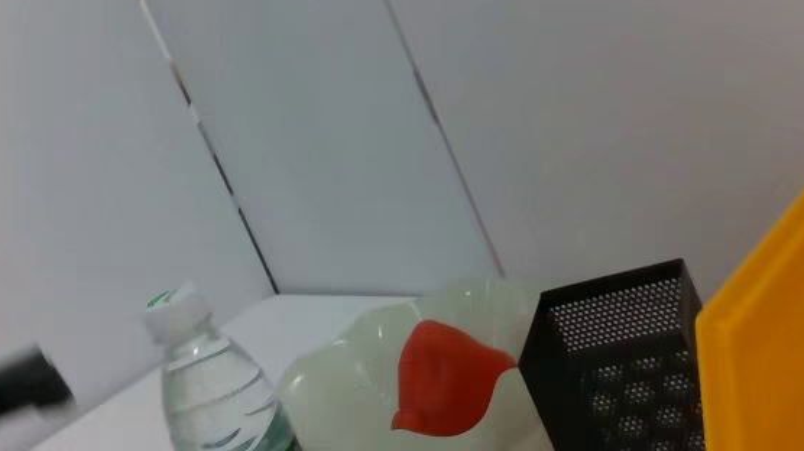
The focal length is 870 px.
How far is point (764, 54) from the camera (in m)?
0.484
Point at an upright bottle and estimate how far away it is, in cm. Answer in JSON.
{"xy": [213, 382], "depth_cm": 44.8}
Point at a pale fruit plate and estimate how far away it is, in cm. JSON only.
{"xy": [357, 382], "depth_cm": 62.9}
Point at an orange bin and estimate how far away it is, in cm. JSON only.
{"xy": [759, 343], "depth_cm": 32.6}
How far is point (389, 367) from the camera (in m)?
0.634
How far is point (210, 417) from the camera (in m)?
0.446
